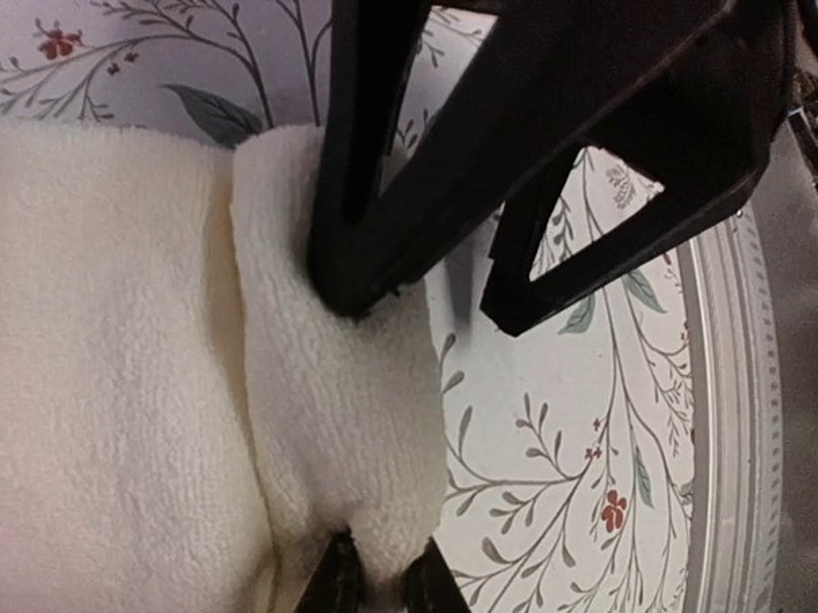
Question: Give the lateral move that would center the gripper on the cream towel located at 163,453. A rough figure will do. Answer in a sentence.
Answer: Lining my fingers up with the cream towel located at 163,453 takes a sideways move of 4 centimetres left.

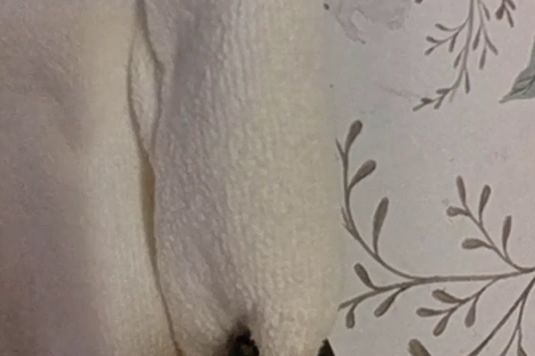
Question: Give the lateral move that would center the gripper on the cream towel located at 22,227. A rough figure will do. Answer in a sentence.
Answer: Lining my fingers up with the cream towel located at 22,227 takes a sideways move of 6 centimetres left.

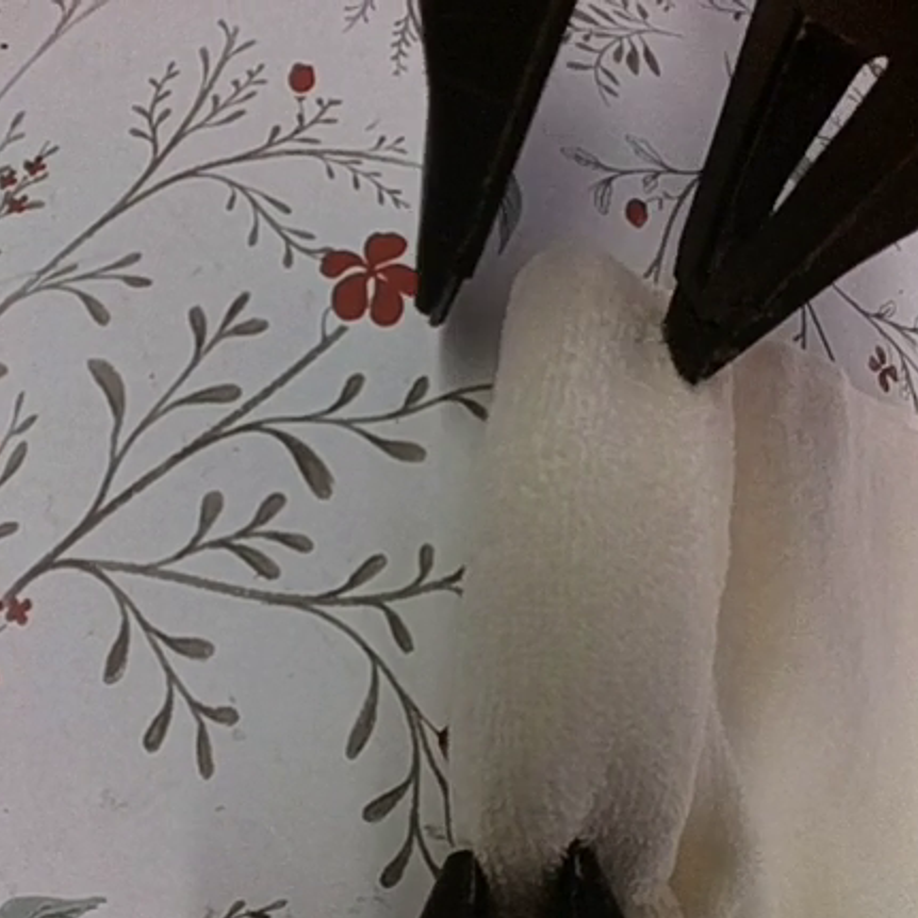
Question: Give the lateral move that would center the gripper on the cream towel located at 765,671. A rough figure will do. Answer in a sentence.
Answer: Lining my fingers up with the cream towel located at 765,671 takes a sideways move of 5 centimetres right.

